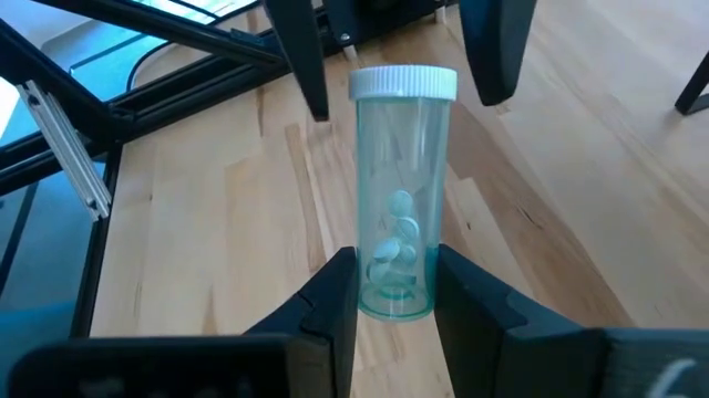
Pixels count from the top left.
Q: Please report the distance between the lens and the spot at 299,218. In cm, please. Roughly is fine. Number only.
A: 32
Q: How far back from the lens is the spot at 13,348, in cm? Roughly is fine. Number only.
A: 33
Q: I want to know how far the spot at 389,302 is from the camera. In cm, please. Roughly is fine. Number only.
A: 10
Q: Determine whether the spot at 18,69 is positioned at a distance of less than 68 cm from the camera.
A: Yes.
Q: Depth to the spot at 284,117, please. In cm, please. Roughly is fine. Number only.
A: 39
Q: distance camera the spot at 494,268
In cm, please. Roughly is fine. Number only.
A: 25
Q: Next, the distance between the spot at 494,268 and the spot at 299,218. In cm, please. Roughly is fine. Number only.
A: 16
